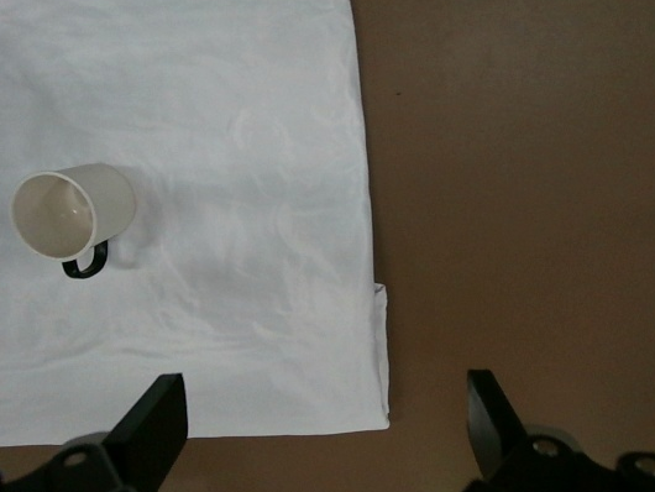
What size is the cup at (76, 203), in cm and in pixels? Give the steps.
True span ≈ 11.6 cm
Edge pixels: (40, 253), (107, 164)
Apparent span = √((107 − 40)² + (253 − 164)²) = 111 px
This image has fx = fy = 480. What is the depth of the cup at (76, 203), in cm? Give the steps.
Distance = focal length × true span / apparent span = 480 × 11.6 / 111 = 50.2 cm
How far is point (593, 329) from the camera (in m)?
0.586
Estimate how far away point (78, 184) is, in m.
0.477
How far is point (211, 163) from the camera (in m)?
0.559
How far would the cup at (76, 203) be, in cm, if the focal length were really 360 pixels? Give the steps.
Distance = focal length × true span / apparent span = 360 × 11.6 / 111 = 37.6 cm
